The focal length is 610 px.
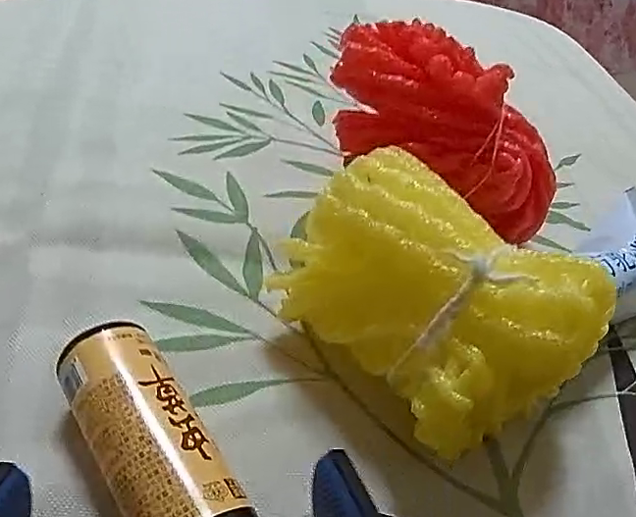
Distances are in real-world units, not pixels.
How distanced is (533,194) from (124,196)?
0.427 ft

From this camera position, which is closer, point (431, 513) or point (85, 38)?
point (431, 513)

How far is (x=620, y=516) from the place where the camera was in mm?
135

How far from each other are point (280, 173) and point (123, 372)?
0.360 feet

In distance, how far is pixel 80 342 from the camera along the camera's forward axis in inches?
4.71

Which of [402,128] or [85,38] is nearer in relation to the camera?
[402,128]

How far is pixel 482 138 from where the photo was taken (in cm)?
16.8

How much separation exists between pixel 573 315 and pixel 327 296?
2.16 inches

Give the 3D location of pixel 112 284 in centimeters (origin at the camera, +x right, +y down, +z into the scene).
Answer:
(-5.7, 0.7, 16.1)

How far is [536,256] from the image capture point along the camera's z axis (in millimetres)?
120

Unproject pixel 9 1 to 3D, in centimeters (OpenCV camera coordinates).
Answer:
(-18.2, -16.9, 31.9)

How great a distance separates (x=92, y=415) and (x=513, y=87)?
0.888 feet

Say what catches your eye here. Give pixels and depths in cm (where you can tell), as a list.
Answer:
- yellow foam net [445,300]
- red foam net [445,122]
- small gold bottle [150,436]: 10.7 cm

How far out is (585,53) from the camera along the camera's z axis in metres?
0.383

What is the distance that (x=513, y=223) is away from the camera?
17.5cm

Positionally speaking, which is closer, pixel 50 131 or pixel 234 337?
pixel 234 337

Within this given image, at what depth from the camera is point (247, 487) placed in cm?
12.5

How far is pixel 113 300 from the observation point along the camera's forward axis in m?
0.157
